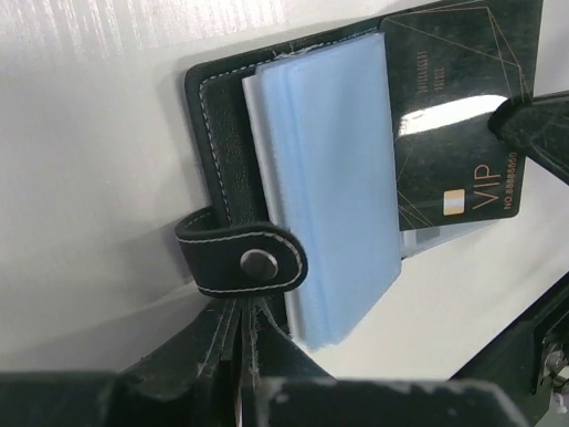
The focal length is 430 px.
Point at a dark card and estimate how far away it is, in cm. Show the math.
Position in the image: (463, 58)
Endpoints: (461, 5), (482, 219)
Size in pixels = √((482 − 461)² + (219 − 5)²) = 215 px
Actual size ≈ 8.3 cm
Distance from the camera = focal length × actual size / size in pixels = 430 × 8.3 / 215 = 16.6 cm
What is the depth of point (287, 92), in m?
0.120
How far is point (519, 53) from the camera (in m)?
0.154
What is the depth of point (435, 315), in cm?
23.7
